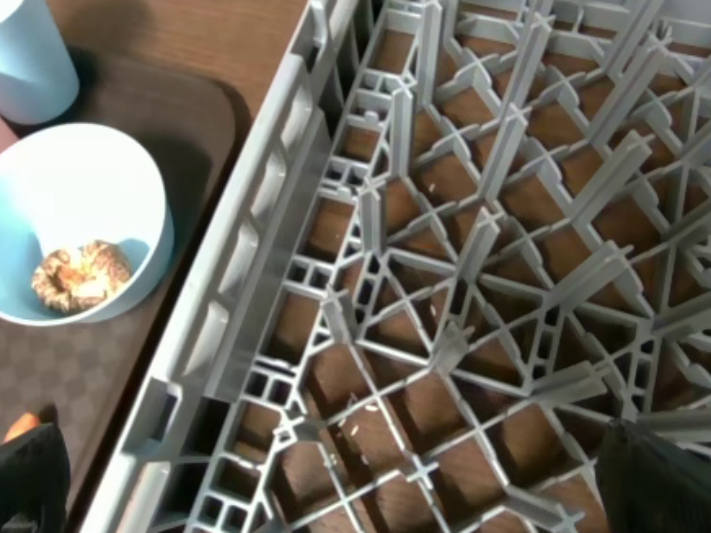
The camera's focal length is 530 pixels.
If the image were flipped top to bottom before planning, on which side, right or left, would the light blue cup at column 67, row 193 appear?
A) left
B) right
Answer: A) left
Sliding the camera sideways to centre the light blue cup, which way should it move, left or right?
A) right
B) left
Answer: B) left
